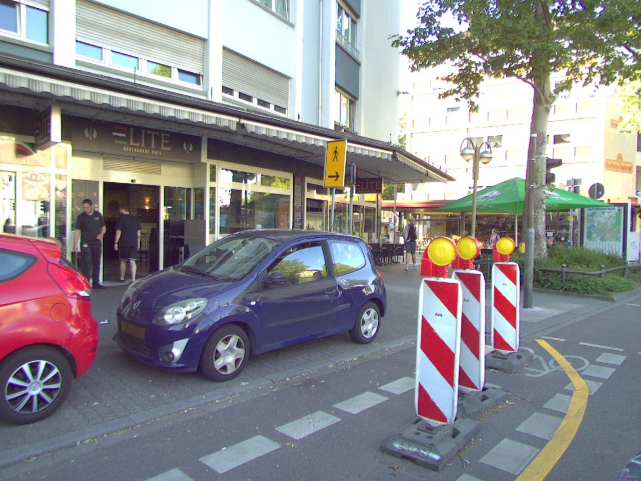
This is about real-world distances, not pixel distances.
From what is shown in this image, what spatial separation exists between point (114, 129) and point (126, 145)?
39 cm

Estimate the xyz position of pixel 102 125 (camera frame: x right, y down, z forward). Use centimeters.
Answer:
(-454, -229, 903)

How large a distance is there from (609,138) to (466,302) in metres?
27.3

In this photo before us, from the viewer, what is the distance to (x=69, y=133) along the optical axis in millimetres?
8570

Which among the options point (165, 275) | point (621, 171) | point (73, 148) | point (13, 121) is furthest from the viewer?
point (621, 171)

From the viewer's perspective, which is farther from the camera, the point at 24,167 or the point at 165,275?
the point at 24,167

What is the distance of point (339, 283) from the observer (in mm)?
5725

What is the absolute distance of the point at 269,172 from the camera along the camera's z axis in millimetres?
12837

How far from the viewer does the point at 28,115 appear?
26.3 feet

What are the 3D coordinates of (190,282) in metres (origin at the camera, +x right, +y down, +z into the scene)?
(-1.35, 0.42, 4.57)

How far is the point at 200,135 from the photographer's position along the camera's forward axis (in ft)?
35.0

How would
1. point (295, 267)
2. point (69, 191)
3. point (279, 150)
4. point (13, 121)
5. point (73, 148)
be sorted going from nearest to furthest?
point (295, 267) < point (13, 121) < point (69, 191) < point (73, 148) < point (279, 150)

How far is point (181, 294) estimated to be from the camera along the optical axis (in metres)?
4.39

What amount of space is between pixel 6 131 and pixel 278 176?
750 centimetres

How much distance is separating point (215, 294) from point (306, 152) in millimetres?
9637

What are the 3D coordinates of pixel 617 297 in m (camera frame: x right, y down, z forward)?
(6.56, 1.22, 10.67)

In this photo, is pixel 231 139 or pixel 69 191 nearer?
pixel 69 191

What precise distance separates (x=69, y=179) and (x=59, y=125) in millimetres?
1248

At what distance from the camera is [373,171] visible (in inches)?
715

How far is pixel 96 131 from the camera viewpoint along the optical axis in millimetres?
8945

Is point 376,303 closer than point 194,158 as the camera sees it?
Yes

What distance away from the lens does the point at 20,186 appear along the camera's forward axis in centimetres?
801

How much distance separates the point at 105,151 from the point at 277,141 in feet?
13.8
